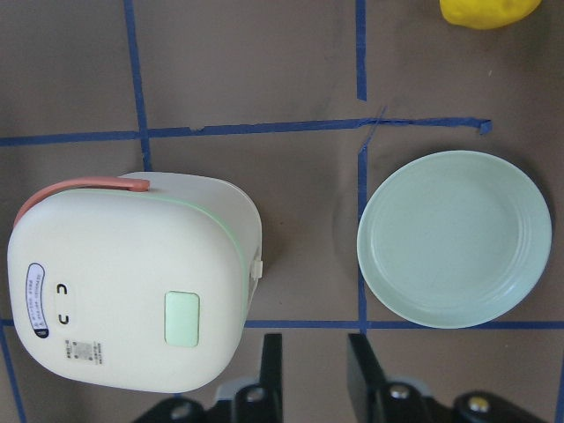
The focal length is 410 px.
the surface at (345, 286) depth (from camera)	48.5 centimetres
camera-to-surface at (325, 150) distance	44.8 centimetres
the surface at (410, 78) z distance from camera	42.2 centimetres
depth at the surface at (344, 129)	44.1 centimetres
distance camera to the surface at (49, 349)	32.3 centimetres
